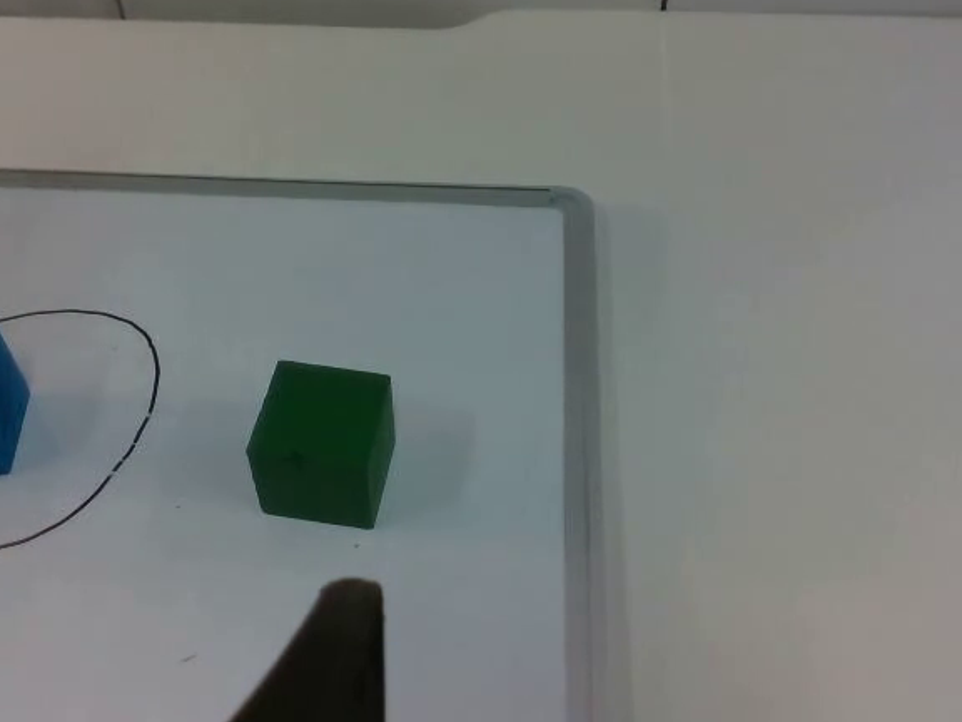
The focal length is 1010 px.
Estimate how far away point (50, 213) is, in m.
0.577
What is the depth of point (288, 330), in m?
0.510
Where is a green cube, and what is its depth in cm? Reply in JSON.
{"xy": [321, 440], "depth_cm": 40.0}
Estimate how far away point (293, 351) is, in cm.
50.1
